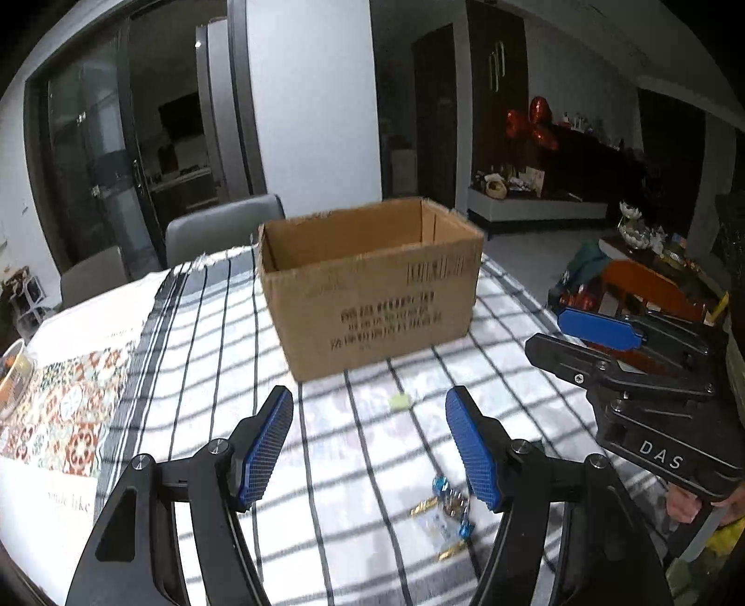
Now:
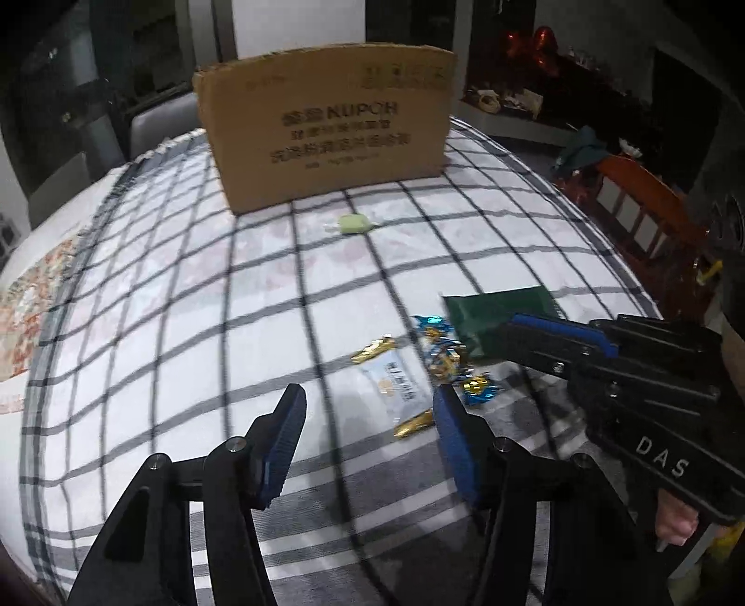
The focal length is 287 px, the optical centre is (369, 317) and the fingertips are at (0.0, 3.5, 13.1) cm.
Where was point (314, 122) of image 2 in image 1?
[366, 316]
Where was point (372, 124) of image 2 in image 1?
[413, 311]
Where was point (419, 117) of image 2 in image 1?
[451, 299]
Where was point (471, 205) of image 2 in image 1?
[491, 368]
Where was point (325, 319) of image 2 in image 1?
[387, 485]
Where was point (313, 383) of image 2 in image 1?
[384, 529]
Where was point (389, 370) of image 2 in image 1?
[435, 520]
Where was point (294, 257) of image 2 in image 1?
[357, 432]
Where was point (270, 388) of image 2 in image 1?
[354, 533]
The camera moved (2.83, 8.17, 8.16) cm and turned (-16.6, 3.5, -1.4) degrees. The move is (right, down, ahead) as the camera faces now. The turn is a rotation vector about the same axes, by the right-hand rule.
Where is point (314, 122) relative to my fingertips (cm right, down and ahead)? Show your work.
Same point in image 1: (366, 316)
Lens distortion: too large to triangulate
Depth by eye ≈ 20.2 cm
Right of the camera ≈ -4.8 cm
Down from the camera ≈ -16.7 cm
From the fingertips = (right, down, depth) - fingertips = (-4.8, -16.7, 20.2) - (0.0, 3.5, 13.1) = (-4.8, -20.2, 7.1) cm
Is that point where the fingertips would close? no
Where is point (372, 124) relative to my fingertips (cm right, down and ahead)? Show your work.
Same point in image 1: (413, 311)
Lens distortion: too large to triangulate
Depth by eye ≈ 22.0 cm
Right of the camera ≈ 0.3 cm
Down from the camera ≈ -17.7 cm
From the fingertips = (right, down, depth) - fingertips = (0.3, -17.7, 22.0) - (0.0, 3.5, 13.1) = (0.3, -21.2, 8.9) cm
Is that point where the fingertips would close? no
